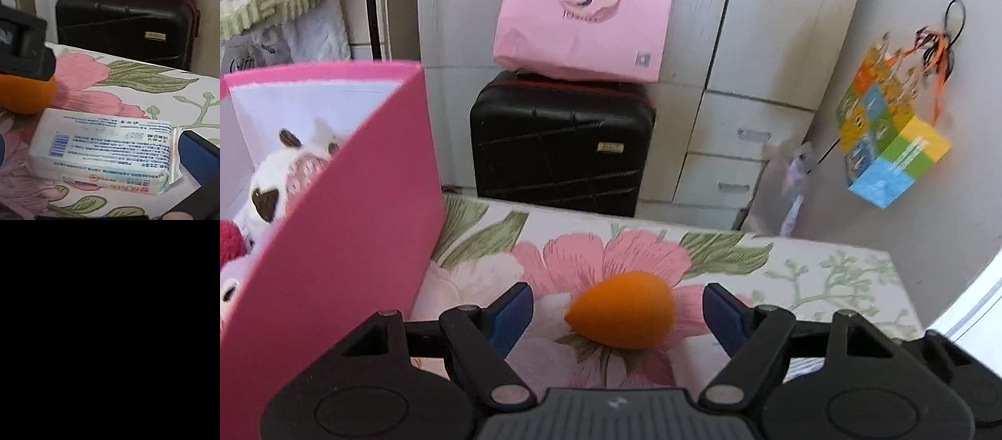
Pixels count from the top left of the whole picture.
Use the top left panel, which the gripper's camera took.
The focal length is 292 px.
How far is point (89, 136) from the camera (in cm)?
15.2
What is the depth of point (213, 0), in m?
0.796
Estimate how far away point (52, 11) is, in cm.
102.8
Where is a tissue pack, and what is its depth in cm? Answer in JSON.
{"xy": [101, 154], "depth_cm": 14.6}
